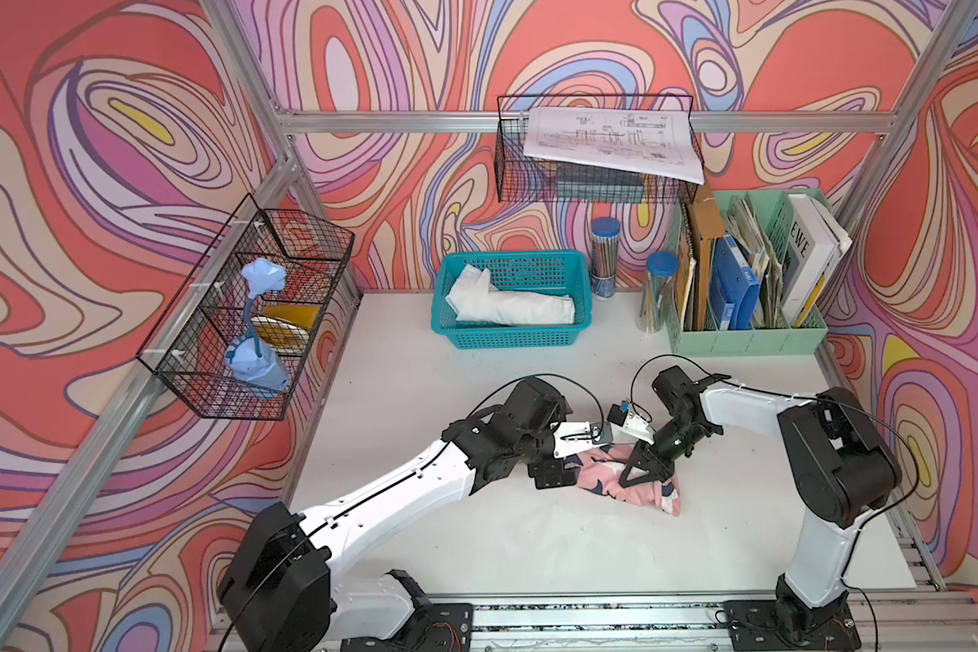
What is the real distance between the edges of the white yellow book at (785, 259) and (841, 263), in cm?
10.5
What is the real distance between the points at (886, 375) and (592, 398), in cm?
70.6
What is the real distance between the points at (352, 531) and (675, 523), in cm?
60.1
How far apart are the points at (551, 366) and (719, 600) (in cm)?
55.2
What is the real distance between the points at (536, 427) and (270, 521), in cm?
31.1
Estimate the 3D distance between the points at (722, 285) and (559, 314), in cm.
35.9
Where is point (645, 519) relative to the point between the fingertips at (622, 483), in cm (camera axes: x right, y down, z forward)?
3.8, 5.8, -2.1
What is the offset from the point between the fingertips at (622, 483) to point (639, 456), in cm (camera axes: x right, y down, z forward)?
2.4, -5.9, -4.2
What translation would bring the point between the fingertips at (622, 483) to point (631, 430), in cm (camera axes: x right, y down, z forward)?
1.1, -10.4, -3.5
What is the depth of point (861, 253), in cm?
105.0
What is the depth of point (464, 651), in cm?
72.2
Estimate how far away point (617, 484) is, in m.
0.858
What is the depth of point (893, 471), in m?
0.515
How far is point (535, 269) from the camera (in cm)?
120.3
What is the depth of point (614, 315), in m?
1.166
